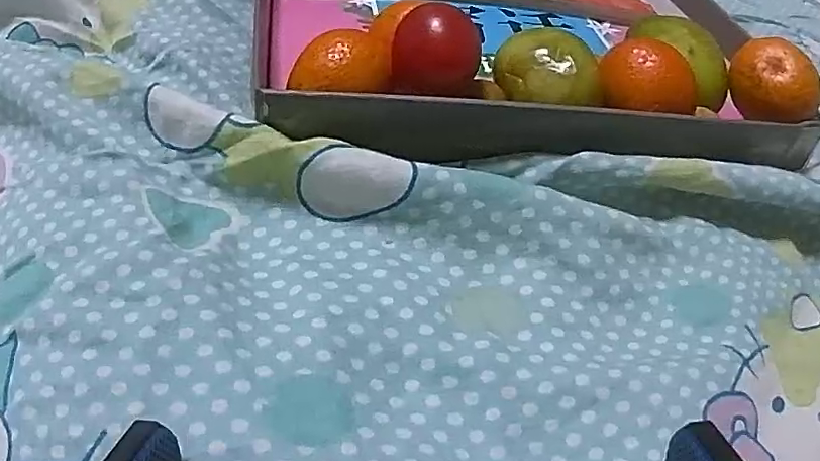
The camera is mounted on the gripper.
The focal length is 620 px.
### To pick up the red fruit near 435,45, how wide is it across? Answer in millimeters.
That'd be about 28 mm.

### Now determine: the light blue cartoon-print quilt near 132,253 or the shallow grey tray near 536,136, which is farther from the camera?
The shallow grey tray is the more distant one.

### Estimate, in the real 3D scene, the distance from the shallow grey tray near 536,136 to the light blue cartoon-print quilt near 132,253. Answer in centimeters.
Somewhere around 12.4 cm.

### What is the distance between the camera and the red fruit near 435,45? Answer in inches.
Depth: 7.1 in.

